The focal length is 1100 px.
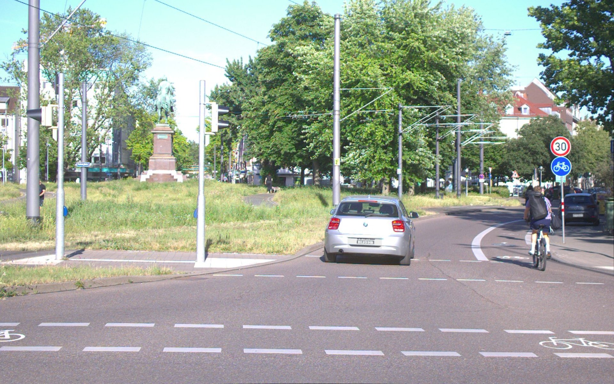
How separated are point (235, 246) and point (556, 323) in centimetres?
1300

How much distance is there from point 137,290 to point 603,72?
2740 cm

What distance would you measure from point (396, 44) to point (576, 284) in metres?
59.6

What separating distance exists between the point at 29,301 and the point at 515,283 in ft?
28.5

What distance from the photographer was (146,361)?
9097mm

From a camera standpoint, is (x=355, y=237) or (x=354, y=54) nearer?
(x=355, y=237)

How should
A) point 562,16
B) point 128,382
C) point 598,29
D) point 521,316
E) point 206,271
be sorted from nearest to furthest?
1. point 128,382
2. point 521,316
3. point 206,271
4. point 598,29
5. point 562,16

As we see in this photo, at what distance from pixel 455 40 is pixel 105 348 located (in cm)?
7113

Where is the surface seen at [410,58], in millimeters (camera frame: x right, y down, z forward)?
(7632, -9327, 79183)

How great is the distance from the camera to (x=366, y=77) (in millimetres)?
76907

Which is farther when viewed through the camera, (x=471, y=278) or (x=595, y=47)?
(x=595, y=47)

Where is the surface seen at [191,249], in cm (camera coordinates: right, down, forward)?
(-258, 139, 2490)

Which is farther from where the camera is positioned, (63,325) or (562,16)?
(562,16)

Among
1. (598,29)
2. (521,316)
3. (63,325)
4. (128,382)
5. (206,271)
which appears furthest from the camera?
(598,29)

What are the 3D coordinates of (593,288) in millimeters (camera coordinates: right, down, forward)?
(4823, 1665, 18311)

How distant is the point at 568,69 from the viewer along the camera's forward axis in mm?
40409

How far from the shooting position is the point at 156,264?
2064cm

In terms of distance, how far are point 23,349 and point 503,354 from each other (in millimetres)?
4341

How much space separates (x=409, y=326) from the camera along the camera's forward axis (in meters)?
12.0

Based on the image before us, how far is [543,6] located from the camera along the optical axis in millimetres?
44297

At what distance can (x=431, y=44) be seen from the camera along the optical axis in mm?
76890

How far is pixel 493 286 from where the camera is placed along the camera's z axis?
18.0 meters

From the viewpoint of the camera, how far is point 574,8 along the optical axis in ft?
134
